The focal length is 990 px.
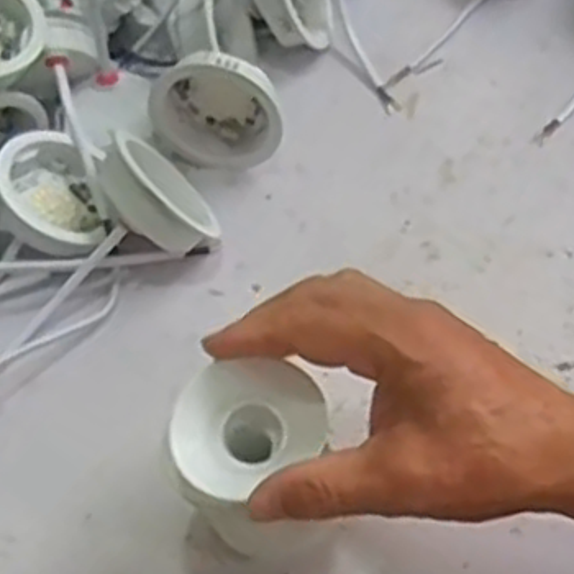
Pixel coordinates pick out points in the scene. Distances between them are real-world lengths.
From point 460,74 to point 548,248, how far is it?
0.439 ft

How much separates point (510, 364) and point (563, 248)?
189 mm

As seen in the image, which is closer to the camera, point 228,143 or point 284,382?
point 284,382

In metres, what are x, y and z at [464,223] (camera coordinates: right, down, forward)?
(0.097, -0.034, 0.537)

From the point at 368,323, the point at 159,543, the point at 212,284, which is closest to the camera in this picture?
the point at 368,323

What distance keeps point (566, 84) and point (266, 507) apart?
360 mm

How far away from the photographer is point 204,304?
20.44 inches

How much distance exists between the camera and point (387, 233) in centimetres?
53.5

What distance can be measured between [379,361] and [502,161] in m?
0.25

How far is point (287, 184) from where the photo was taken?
0.56 meters

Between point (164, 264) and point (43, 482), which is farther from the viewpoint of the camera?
point (164, 264)

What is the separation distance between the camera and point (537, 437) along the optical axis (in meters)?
0.33

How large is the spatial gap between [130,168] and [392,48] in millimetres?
205

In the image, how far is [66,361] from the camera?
0.50m

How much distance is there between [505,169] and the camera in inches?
21.87

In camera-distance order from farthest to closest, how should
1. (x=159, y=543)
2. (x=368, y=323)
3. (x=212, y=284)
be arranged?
(x=212, y=284)
(x=159, y=543)
(x=368, y=323)

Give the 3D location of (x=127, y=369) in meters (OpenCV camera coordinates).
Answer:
(-0.078, 0.041, 0.495)

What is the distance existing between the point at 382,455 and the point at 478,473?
0.108 ft

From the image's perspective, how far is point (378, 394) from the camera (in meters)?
0.35

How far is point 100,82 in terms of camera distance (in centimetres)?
57.2

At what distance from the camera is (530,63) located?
0.60 metres

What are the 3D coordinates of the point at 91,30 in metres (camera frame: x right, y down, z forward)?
(-0.107, -0.142, 0.561)

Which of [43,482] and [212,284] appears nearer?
[43,482]
